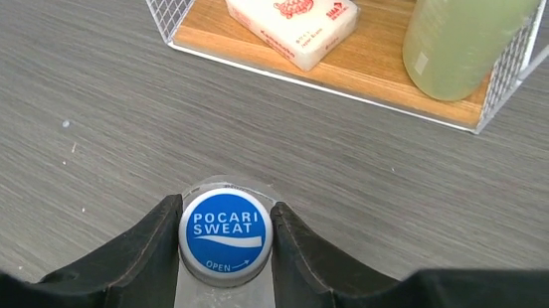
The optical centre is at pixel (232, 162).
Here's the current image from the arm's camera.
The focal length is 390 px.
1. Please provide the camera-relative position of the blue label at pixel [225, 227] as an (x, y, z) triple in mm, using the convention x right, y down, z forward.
(-2, 20, 121)
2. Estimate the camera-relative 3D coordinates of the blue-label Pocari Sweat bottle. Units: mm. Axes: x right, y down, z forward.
(-3, 54, 151)
